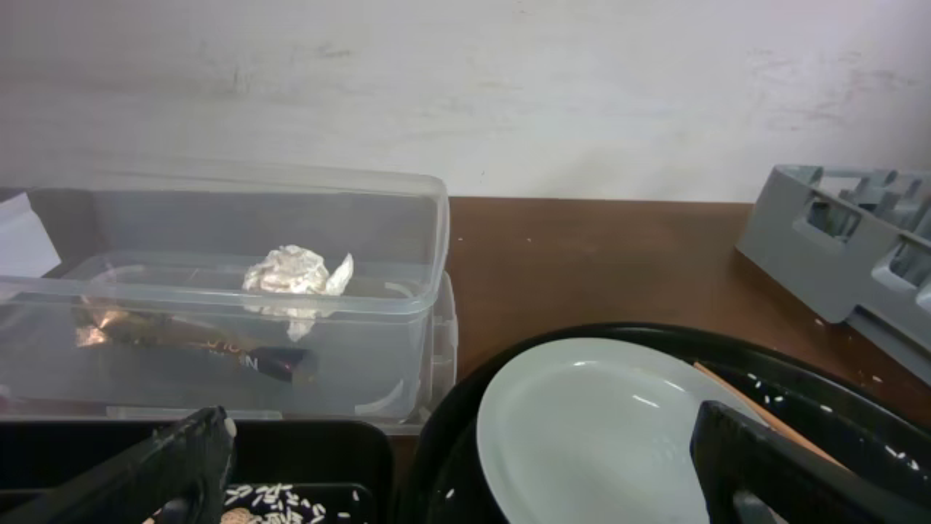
Relative to the camera, the plate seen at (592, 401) sits at a depth of 33 centimeters.
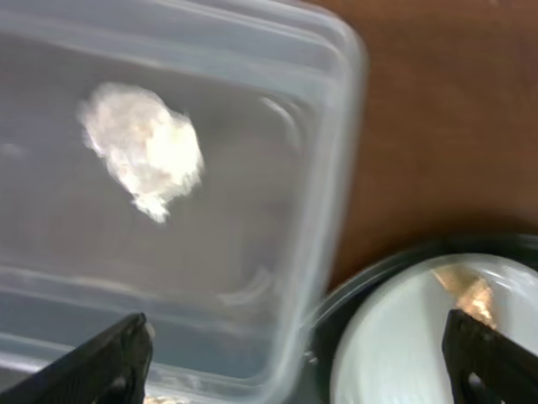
Relative to the camera, the plate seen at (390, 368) sits at a depth of 27 centimeters.
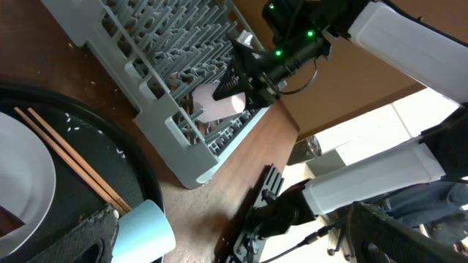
Relative to the camera, the plate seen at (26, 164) sits at a depth of 28 centimeters.
